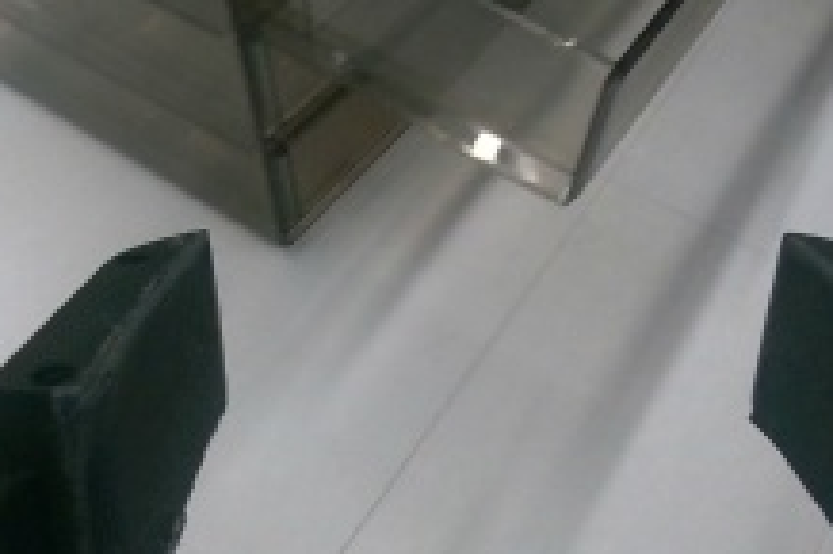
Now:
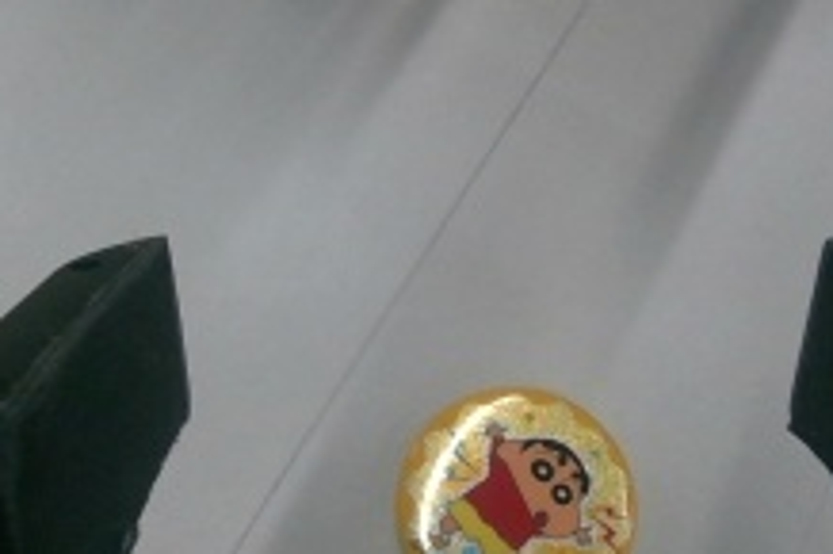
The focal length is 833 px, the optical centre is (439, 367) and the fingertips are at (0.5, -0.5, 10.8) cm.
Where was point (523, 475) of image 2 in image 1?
out of view
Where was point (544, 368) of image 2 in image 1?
out of view
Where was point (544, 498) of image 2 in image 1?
out of view
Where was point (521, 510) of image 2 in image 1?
out of view
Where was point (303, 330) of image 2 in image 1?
out of view
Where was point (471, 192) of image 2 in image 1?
[428, 440]
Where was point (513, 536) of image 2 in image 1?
out of view
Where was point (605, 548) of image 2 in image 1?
out of view
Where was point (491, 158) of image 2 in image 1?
[447, 410]
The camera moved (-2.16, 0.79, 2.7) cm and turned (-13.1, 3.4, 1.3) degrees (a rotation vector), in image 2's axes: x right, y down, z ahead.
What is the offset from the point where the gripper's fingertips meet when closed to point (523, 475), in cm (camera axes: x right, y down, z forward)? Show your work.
Same point in image 1: out of view, so can't triangulate
Depth by eye ≈ 15.2 cm
Right of the camera = (x − centre x) × depth / focal length = (523 − 439) × 15.2 / 833 = 1.5 cm
Down from the camera = (y − centre y) × depth / focal length = (475 − 367) × 15.2 / 833 = 2.0 cm
From the fingertips = (right, down, depth) − fingertips = (1.5, 2.0, 15.2) − (0.5, -0.5, 10.8) = (1.0, 2.5, 4.4) cm
If I closed now, would that point be between the fingertips? no
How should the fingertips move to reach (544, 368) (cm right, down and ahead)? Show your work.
Same point in image 1: out of view, so can't triangulate
Depth by eye ≈ 16.4 cm
Right of the camera = (x − centre x) × depth / focal length = (544 − 439) × 16.4 / 833 = 2.1 cm
Down from the camera = (y − centre y) × depth / focal length = (368 − 367) × 16.4 / 833 = 0.0 cm
From the fingertips = (right, down, depth) − fingertips = (2.1, 0.0, 16.4) − (0.5, -0.5, 10.8) = (1.6, 0.5, 5.6) cm
If I closed now, would that point be between the fingertips? no
